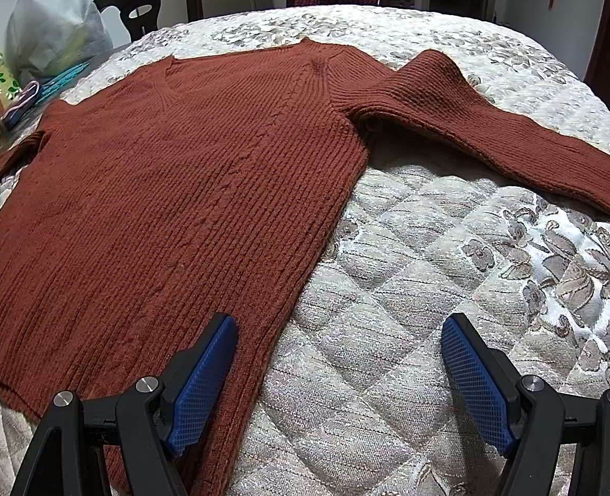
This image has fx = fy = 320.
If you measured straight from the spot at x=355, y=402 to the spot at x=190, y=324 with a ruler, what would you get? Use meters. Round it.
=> approximately 0.07 m
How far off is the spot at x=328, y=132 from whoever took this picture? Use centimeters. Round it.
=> approximately 18 cm
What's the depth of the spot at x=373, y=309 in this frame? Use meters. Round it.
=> approximately 0.13 m
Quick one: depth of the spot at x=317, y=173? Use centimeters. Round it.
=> approximately 17 cm
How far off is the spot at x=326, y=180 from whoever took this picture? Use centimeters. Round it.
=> approximately 16 cm
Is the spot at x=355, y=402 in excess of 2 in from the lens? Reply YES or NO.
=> YES
